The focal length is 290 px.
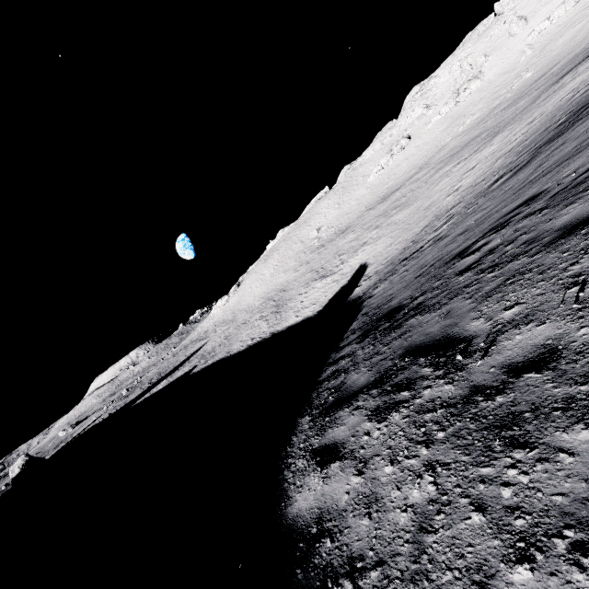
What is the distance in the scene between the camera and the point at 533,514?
5.08ft

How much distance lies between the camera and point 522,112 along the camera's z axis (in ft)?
88.9

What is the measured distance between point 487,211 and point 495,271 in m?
7.96

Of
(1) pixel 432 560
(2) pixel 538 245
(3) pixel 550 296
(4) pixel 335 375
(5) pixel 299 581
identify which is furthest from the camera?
(4) pixel 335 375

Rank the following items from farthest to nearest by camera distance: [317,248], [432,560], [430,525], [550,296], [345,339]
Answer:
[317,248], [345,339], [550,296], [430,525], [432,560]

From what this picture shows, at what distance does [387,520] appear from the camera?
214cm

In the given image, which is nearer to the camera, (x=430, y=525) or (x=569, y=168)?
(x=430, y=525)

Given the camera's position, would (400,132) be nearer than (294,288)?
No

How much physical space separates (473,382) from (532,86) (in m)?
53.6

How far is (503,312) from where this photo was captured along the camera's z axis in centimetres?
340

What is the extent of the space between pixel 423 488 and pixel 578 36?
208 ft

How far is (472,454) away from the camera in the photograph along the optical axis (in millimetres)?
2115

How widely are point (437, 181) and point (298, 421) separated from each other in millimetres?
37101

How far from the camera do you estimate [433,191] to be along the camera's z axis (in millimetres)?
32594

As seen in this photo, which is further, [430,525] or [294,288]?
[294,288]

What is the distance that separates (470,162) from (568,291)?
105 ft

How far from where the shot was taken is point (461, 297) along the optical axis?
4812 mm

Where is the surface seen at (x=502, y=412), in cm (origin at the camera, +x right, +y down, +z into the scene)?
(159, 90, 225)

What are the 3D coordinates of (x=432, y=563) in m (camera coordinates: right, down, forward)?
(0.79, 1.54, 1.69)

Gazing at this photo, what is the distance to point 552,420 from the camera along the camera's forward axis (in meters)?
1.93

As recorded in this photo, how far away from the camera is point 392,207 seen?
4294 cm

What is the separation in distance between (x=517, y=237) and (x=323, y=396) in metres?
4.62

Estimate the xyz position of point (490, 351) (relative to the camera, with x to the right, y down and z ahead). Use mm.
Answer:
(1991, 576, 2998)
